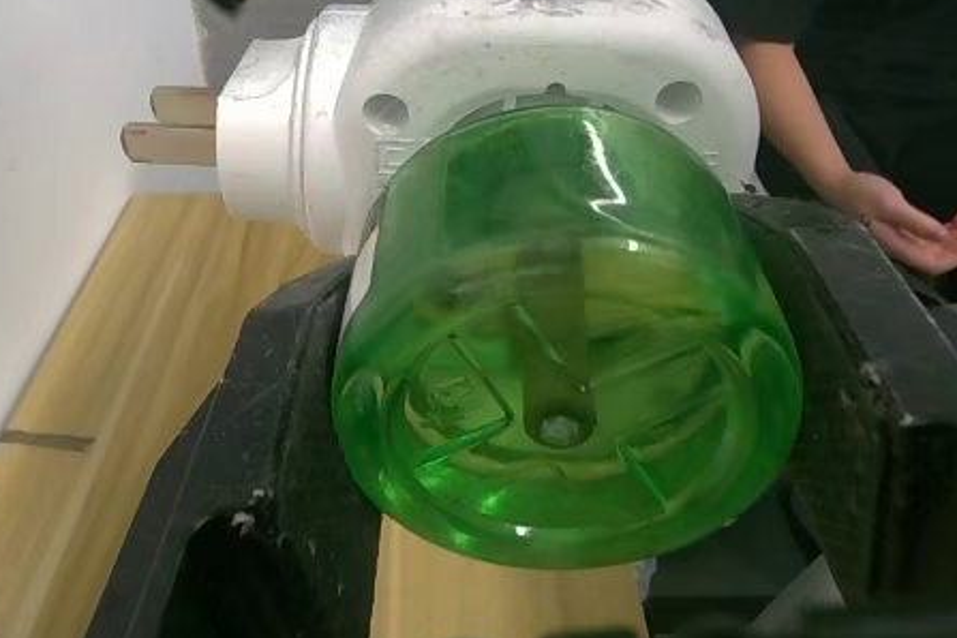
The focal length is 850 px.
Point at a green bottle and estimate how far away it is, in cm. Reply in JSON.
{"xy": [570, 367], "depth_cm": 7.3}
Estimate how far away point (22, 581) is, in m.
0.30
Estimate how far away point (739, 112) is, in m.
0.10
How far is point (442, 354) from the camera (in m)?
0.07
